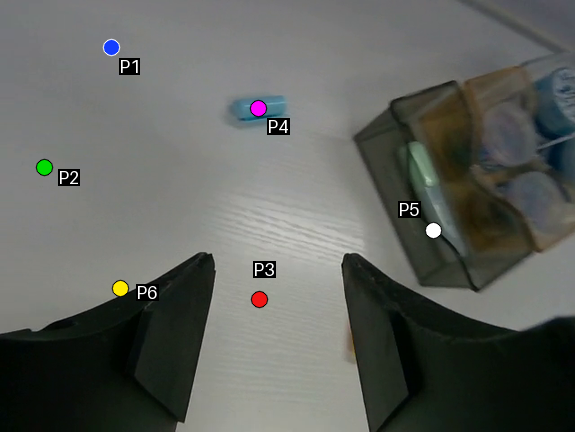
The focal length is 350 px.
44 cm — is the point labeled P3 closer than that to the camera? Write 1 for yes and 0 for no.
1
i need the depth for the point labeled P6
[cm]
23.8 cm
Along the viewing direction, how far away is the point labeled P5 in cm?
27.7 cm
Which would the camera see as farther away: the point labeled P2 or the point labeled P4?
the point labeled P4
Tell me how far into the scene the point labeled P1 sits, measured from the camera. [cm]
26.4 cm
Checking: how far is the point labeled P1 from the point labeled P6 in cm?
18.0 cm
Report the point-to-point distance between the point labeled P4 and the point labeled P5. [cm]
16.9 cm
